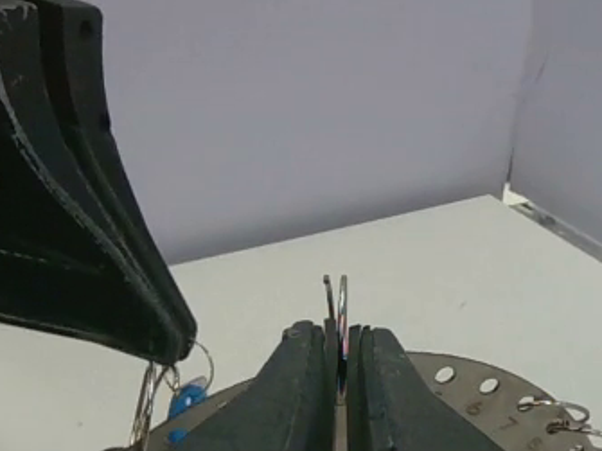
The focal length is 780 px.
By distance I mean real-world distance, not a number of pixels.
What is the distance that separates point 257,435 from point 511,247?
804 millimetres

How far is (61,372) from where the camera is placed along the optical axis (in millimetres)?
648

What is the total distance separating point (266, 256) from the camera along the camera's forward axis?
2.730 ft

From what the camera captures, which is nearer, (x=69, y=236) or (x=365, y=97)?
(x=69, y=236)

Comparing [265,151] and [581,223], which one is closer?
[265,151]

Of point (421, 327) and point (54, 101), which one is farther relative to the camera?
point (421, 327)

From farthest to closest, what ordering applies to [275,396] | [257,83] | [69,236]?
1. [257,83]
2. [69,236]
3. [275,396]

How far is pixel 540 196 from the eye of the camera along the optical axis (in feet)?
3.23

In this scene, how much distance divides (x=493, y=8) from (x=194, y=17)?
0.36 metres

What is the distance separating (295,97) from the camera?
83.5cm

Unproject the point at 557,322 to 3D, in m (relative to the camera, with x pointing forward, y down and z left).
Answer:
(0.720, 0.092, -0.244)

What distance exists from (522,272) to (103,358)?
427 mm

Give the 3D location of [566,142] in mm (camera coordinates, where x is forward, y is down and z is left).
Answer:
(919, -99, -320)

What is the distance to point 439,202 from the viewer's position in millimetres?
996

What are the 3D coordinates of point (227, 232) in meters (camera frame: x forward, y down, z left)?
(0.868, 0.008, 0.079)

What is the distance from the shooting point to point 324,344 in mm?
150

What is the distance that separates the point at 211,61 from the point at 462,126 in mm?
342

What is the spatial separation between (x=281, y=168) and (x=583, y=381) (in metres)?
0.39

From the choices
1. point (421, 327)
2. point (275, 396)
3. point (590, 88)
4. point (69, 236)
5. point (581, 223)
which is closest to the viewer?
point (275, 396)

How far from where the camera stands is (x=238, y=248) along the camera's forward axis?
2.900ft

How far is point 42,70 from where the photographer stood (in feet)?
0.81

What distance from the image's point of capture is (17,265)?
0.847 ft

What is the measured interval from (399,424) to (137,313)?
176 millimetres
